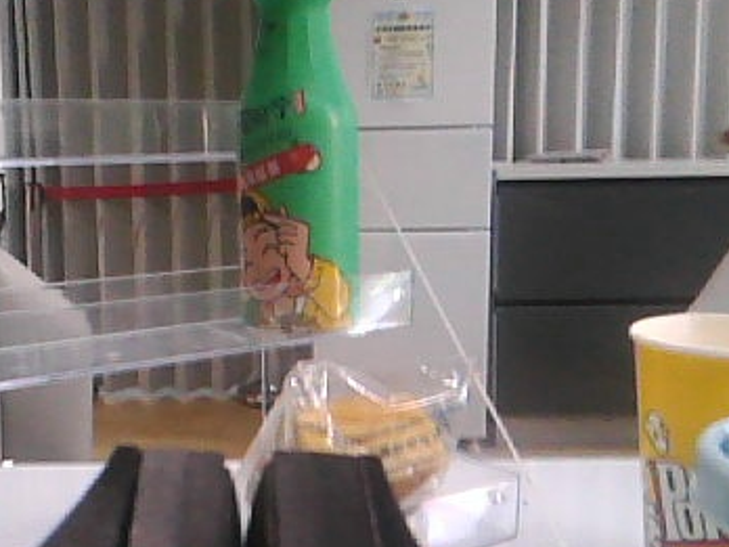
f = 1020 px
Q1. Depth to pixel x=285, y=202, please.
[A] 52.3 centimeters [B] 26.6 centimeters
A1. A

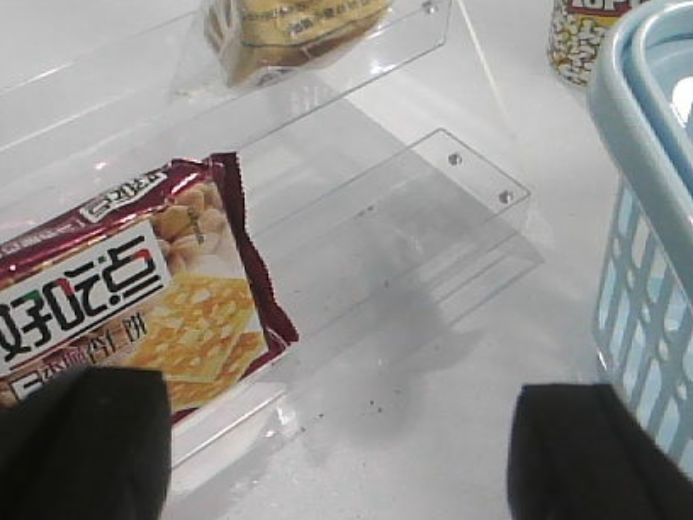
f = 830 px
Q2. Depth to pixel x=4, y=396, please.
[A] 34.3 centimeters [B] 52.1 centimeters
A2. A

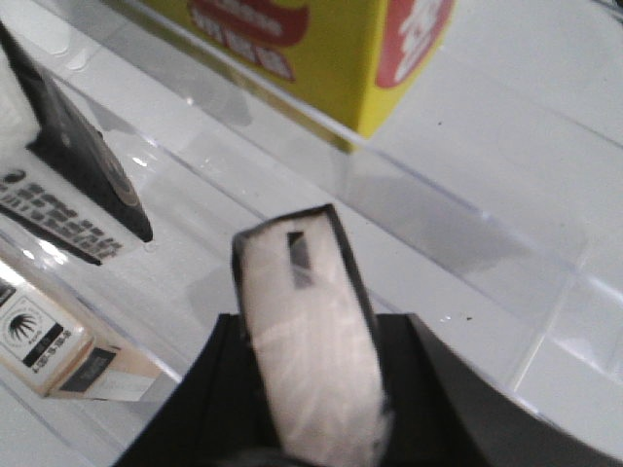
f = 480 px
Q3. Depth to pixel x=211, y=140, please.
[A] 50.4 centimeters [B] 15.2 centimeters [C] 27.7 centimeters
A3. C

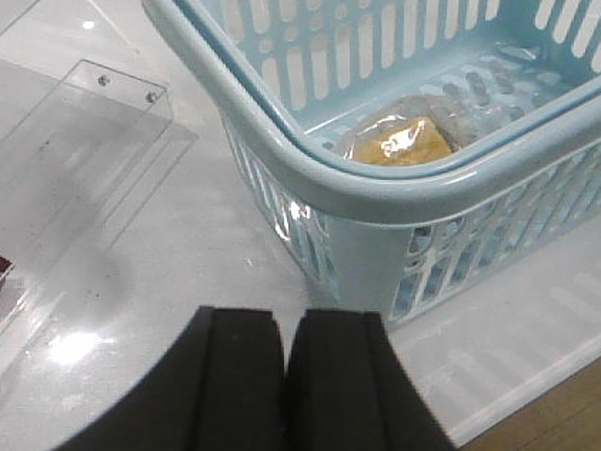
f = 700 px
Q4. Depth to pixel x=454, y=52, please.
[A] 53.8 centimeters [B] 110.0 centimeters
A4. A

